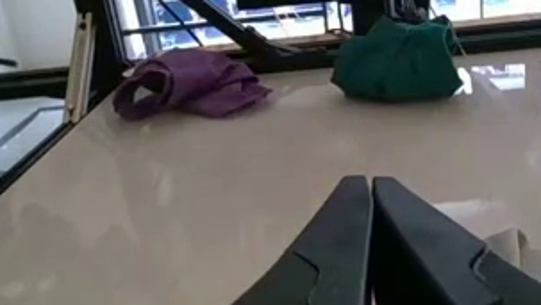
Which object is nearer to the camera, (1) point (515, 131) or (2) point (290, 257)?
(2) point (290, 257)

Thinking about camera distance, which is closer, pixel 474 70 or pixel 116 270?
pixel 116 270

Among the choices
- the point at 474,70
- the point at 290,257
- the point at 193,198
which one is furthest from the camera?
the point at 474,70

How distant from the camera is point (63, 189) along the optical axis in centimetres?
53.4

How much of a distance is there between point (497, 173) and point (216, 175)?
233 mm

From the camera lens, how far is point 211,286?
380 millimetres

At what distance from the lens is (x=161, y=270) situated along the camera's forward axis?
0.405m

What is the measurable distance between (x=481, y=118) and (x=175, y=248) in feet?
1.013

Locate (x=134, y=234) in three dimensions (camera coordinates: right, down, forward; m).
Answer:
(-0.099, 0.060, 0.450)

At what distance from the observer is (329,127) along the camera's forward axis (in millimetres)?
573

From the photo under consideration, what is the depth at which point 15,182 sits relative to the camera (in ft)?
1.856

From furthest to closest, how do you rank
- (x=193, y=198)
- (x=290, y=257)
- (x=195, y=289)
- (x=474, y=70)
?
(x=474, y=70), (x=193, y=198), (x=195, y=289), (x=290, y=257)

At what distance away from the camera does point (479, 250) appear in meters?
0.075

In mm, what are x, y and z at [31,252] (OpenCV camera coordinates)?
(-173, 72, 448)

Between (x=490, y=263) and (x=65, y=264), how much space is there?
39.9cm

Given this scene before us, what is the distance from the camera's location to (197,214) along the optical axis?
461 mm

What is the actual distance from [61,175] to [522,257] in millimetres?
407

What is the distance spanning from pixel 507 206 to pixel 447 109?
0.184 m

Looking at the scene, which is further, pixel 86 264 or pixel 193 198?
pixel 193 198

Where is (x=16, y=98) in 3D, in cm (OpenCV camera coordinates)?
(-33.7, -7.3, 81.0)

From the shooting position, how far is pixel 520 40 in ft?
2.333

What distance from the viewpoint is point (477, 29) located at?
744mm

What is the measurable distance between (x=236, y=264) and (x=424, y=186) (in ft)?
0.516
